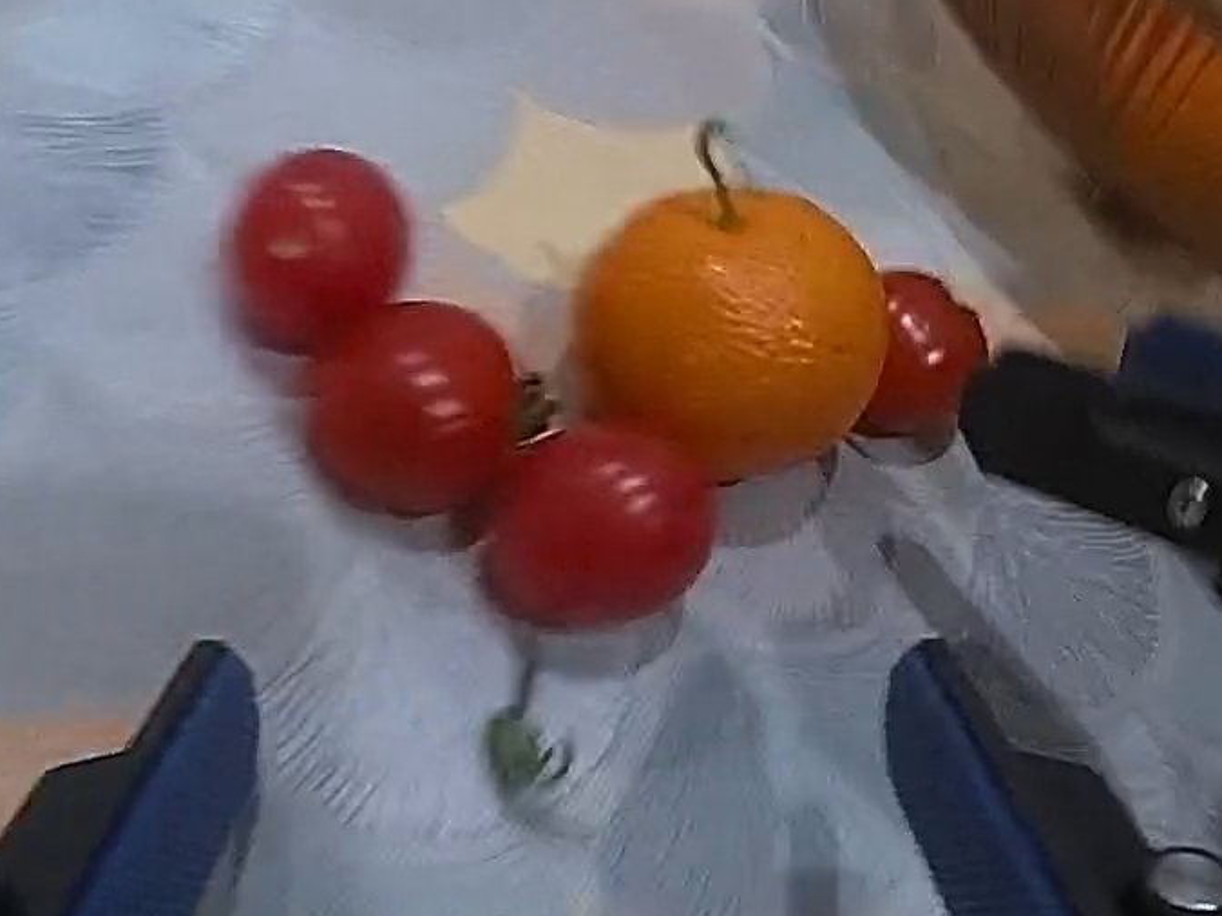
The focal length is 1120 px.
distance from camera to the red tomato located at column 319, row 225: 0.15 metres.
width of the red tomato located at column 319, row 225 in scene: 0.03 metres.
